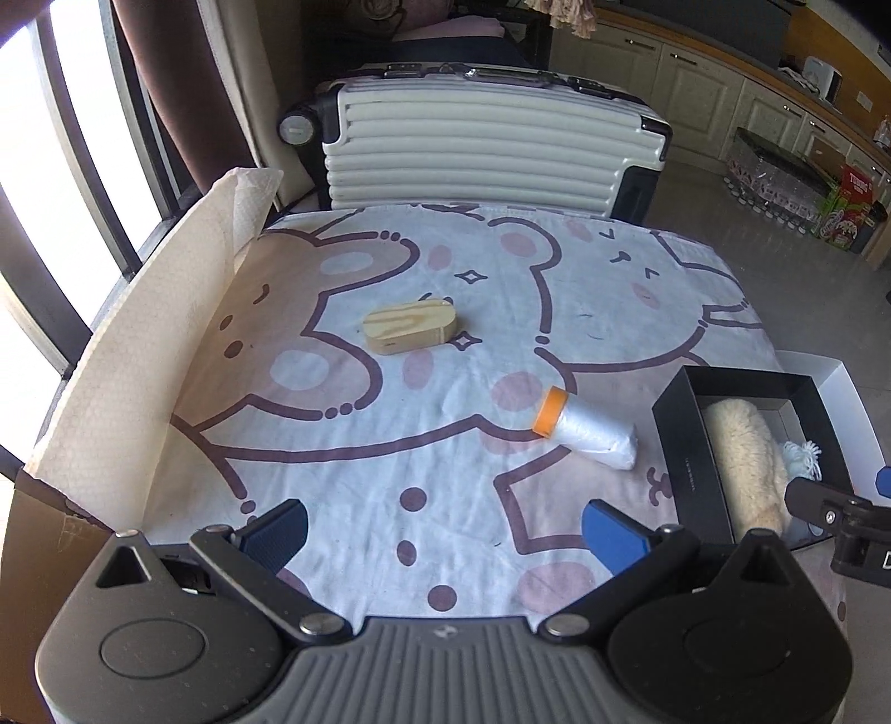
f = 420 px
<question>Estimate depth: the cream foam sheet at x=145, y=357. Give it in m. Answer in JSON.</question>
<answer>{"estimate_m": 0.290}</answer>
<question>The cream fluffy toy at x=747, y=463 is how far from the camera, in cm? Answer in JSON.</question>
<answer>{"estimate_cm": 25.8}</answer>
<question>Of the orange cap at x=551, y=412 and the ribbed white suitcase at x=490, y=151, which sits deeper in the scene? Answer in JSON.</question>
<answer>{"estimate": "ribbed white suitcase"}</answer>
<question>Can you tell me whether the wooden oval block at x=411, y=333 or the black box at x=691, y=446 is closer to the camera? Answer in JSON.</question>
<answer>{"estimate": "black box"}</answer>
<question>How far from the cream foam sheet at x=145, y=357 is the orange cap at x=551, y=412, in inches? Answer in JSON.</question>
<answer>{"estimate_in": 13.6}</answer>
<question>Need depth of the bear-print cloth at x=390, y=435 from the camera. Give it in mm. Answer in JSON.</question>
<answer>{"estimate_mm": 351}</answer>
